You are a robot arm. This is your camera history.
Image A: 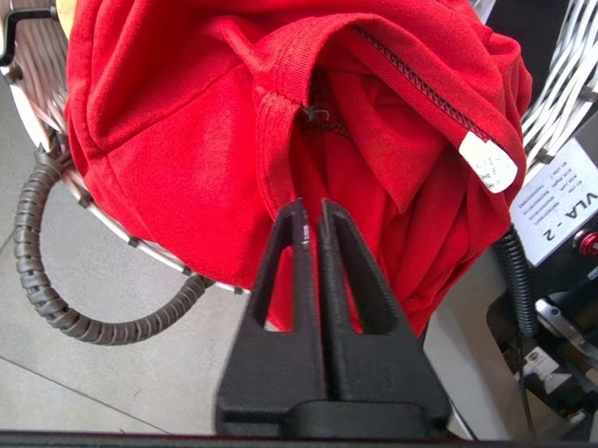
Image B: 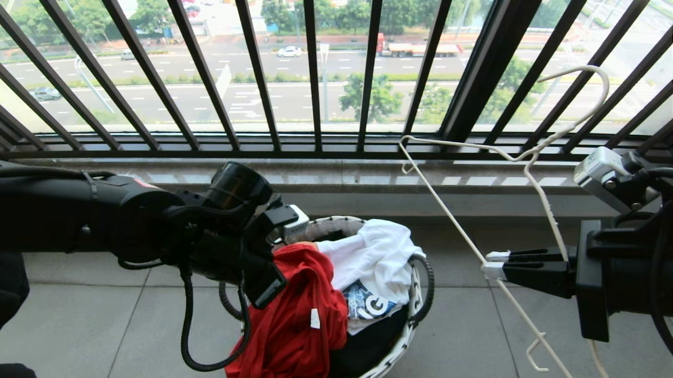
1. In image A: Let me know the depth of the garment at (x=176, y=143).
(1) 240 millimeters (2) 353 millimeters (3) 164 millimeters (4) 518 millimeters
3
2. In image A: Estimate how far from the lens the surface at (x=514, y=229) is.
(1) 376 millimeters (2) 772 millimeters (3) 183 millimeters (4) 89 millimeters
1
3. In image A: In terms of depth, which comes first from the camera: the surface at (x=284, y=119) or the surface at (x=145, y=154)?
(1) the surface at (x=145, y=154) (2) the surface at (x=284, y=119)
2
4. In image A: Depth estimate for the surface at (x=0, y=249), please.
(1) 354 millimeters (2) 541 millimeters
2
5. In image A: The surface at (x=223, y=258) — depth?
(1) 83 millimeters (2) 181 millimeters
2
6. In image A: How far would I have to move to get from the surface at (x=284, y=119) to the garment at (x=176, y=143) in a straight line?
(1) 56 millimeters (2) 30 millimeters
1
